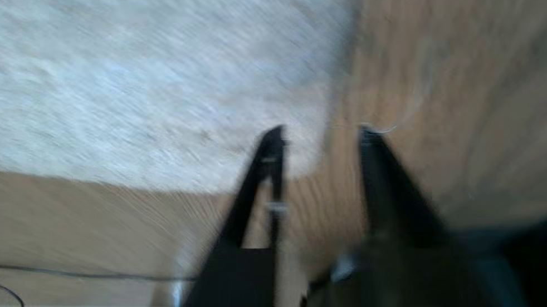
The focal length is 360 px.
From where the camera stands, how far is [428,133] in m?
0.260

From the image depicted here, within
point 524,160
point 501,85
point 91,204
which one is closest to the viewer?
point 501,85

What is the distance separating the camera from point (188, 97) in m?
0.203

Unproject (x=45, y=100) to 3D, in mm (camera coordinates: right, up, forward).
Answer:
(-130, 30, 211)

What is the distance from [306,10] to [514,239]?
0.402 meters

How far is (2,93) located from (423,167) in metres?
0.302

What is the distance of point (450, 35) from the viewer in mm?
178

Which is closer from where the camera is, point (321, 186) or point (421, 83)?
point (421, 83)

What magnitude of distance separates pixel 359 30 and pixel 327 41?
1.8 cm

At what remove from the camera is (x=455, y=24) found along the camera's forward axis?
0.564ft

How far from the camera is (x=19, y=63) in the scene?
18.7 centimetres

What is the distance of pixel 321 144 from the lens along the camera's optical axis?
265mm

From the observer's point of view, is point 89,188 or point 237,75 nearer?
point 237,75

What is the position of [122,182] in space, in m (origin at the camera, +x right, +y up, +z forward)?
(-0.125, -0.024, 0.303)

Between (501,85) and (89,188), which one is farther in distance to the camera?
(89,188)

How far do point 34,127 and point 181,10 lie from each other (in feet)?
0.480

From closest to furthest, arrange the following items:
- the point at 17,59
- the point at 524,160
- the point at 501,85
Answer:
the point at 17,59
the point at 501,85
the point at 524,160

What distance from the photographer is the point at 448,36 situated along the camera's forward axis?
179 millimetres

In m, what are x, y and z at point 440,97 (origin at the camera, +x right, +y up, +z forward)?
(0.105, 0.035, 0.222)

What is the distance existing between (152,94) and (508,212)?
401 millimetres

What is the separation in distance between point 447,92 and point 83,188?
1.135ft

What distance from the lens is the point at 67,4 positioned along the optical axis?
155 mm

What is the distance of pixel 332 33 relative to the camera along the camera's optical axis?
0.171 m
